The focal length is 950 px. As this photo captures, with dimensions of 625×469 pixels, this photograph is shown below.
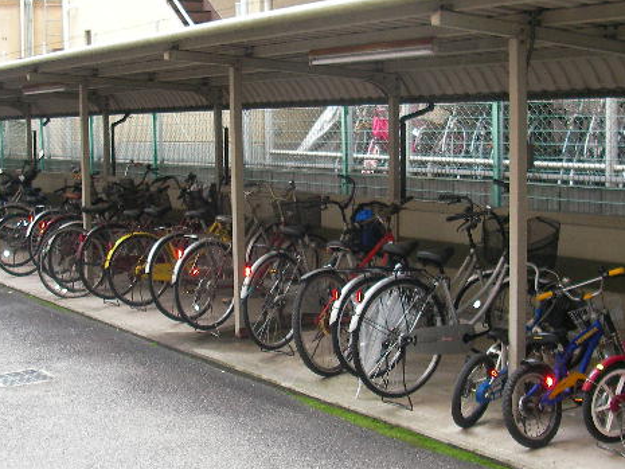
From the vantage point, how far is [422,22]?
526 centimetres

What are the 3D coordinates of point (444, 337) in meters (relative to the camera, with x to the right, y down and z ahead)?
(0.75, 0.59, 5.44)

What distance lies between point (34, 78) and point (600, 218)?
5.65m

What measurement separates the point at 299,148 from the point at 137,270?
16.0 feet

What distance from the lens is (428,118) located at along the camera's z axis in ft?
33.1

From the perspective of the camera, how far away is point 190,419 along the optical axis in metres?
5.36

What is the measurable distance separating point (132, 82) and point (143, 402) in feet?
14.6

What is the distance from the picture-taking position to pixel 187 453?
15.7 ft

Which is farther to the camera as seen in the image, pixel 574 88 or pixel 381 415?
pixel 574 88

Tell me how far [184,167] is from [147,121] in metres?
2.23

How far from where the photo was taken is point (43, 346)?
7.22 m

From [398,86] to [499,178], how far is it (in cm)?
124

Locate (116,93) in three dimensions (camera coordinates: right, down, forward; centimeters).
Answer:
(-265, -191, 1278)

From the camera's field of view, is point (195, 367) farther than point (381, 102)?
No

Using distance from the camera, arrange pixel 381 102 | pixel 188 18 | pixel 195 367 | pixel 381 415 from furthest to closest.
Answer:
pixel 188 18 → pixel 381 102 → pixel 195 367 → pixel 381 415

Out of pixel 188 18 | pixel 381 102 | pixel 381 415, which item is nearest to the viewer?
pixel 381 415

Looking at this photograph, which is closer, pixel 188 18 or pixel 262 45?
pixel 262 45

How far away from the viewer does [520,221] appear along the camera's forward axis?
4974 mm

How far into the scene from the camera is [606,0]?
4534 mm

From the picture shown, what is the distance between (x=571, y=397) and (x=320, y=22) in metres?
2.40

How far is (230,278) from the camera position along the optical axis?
761 cm

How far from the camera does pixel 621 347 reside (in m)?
4.89

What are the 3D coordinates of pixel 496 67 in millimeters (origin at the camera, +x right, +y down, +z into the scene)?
(1417, -1283, 7285)
